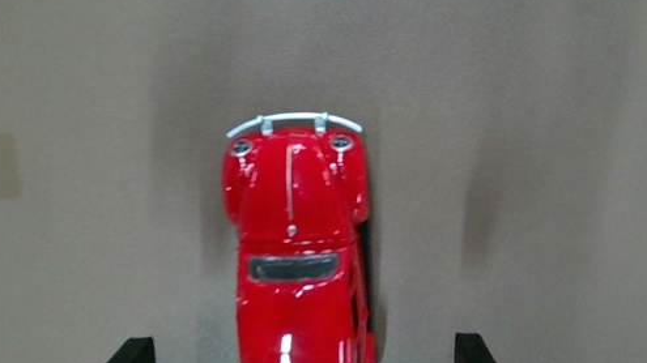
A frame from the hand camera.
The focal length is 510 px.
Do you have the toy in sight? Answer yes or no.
yes
